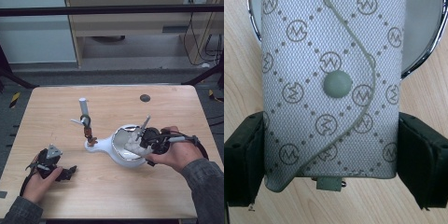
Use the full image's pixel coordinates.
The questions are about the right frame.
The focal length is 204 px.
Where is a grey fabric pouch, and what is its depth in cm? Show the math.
Pixel: (330, 84)
Edges: (264, 95), (397, 95)
Span in the image = 397 - 264 = 133 px
Actual span ≈ 5.3 cm
Depth = focal length × actual span / span in the image = 204 × 5.3 / 133 = 8.1 cm
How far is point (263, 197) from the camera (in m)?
0.217
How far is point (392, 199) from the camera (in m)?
0.250
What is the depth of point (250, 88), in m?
0.204
